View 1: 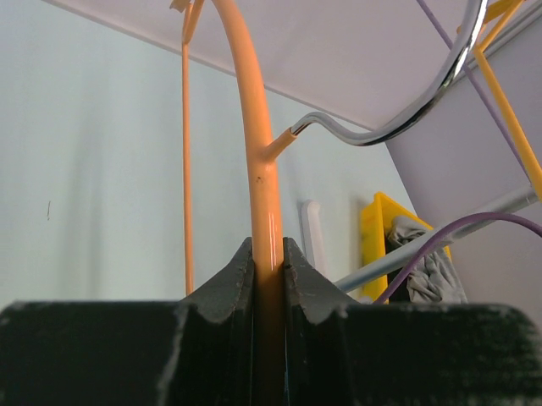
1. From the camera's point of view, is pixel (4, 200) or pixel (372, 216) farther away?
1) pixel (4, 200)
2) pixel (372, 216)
2
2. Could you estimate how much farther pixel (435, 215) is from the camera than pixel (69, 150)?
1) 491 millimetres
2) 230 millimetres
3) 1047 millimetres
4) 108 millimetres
1
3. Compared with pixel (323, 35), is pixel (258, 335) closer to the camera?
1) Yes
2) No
1
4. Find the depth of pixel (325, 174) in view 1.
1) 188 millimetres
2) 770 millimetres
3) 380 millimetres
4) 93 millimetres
2
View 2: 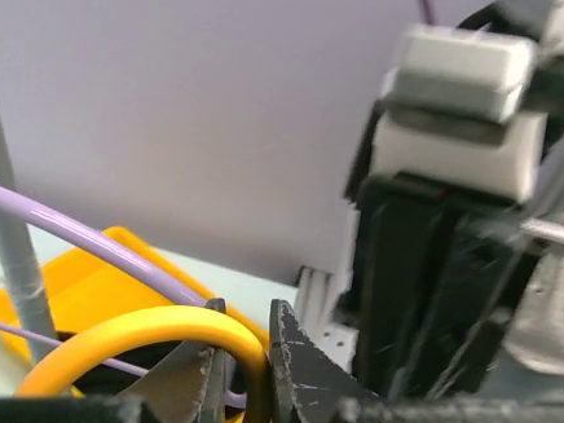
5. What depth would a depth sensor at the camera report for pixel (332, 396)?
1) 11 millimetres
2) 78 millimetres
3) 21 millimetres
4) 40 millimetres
2
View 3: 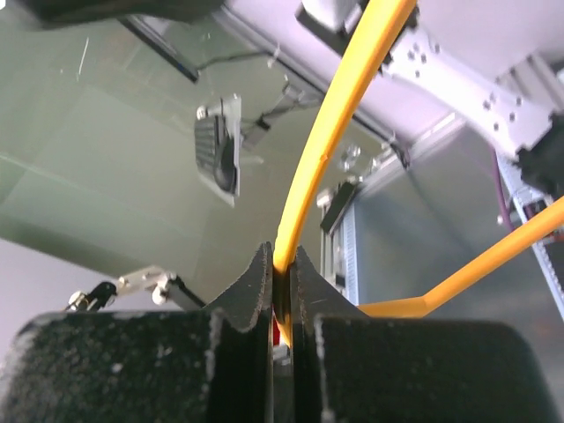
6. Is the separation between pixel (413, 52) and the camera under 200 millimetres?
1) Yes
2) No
2
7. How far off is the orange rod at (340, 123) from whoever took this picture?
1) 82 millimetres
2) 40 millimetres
1
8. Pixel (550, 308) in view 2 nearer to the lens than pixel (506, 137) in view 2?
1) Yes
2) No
2
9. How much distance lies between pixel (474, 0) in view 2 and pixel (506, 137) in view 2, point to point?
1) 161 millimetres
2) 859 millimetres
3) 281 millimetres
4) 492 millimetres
4
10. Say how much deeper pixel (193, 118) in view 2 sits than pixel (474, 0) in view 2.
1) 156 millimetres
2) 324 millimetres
1
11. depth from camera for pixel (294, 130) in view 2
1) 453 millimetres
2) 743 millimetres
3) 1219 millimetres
2
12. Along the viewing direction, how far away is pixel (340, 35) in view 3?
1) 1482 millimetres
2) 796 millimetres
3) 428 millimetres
3
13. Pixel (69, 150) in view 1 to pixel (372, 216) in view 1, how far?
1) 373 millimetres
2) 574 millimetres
2
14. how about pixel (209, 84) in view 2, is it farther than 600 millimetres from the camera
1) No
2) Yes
2
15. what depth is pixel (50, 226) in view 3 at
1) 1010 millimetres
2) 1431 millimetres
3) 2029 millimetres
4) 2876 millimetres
2
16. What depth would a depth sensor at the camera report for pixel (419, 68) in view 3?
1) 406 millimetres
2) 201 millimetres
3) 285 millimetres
1
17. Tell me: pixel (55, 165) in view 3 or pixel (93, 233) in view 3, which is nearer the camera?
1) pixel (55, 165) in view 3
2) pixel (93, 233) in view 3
1
